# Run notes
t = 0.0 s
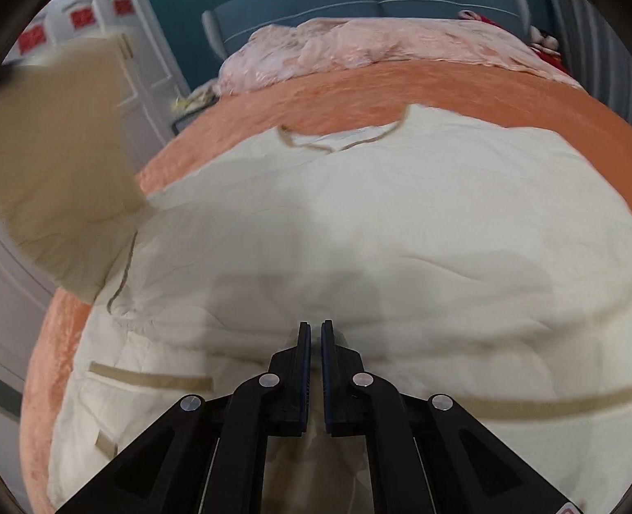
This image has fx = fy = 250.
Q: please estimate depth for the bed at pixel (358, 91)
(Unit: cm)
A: About 47.4 centimetres.
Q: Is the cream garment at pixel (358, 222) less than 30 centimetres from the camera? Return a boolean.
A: True
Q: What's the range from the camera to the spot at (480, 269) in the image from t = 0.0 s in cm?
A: About 11.2 centimetres.
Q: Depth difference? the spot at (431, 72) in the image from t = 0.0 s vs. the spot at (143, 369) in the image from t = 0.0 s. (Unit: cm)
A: About 38.7 centimetres.
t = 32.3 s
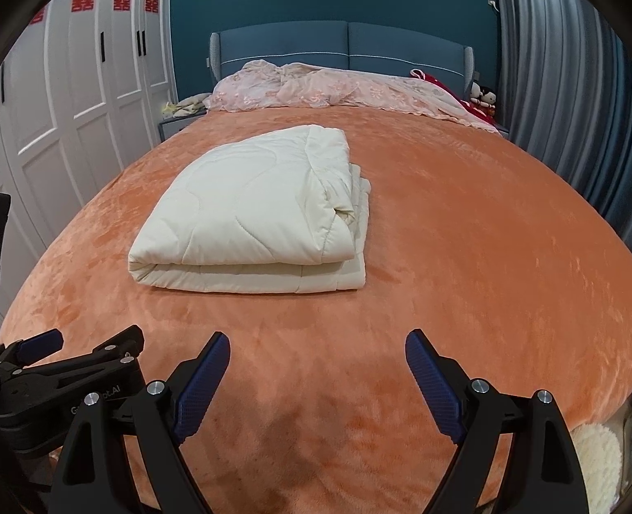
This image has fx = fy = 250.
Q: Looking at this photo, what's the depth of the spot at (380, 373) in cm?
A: About 19.2 centimetres.
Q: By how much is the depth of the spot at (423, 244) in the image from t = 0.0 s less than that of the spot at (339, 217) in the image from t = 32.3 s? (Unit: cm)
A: 8.8 centimetres.
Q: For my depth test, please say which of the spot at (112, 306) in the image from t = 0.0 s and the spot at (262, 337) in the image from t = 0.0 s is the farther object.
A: The spot at (112, 306) in the image from t = 0.0 s.
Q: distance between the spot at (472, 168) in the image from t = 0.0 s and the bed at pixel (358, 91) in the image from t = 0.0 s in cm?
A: About 43.3 centimetres.
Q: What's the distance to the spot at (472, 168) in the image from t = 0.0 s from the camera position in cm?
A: About 16.3 centimetres.
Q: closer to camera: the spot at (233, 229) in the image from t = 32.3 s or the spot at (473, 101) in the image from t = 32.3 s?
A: The spot at (233, 229) in the image from t = 32.3 s.
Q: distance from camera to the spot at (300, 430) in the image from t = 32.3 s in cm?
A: About 15.8 centimetres.
